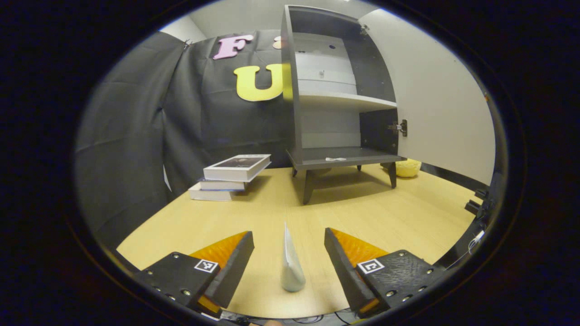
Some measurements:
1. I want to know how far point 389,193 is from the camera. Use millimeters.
416 mm
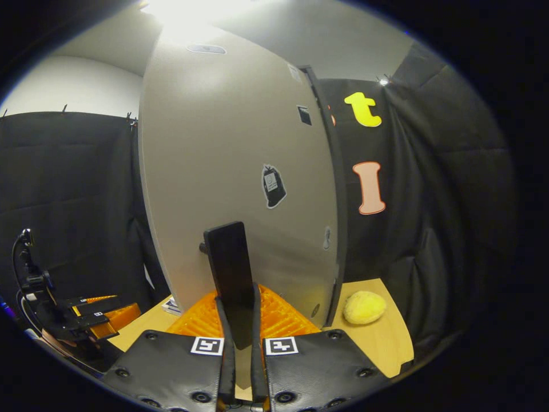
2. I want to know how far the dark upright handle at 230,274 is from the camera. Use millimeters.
119 mm
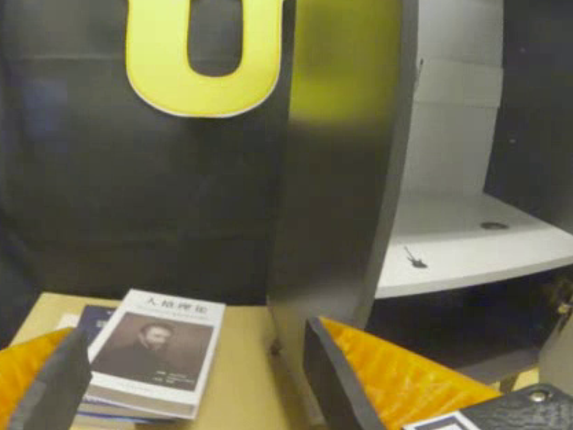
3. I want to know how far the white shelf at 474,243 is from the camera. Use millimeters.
544 mm
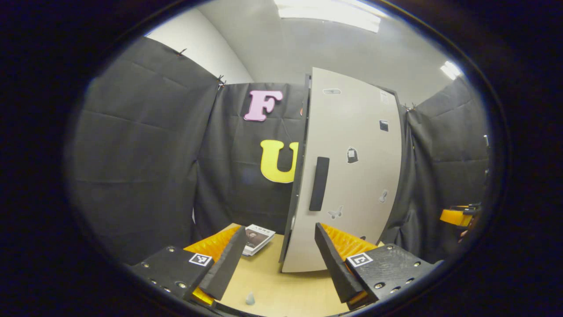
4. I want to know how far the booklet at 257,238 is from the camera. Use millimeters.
640 mm
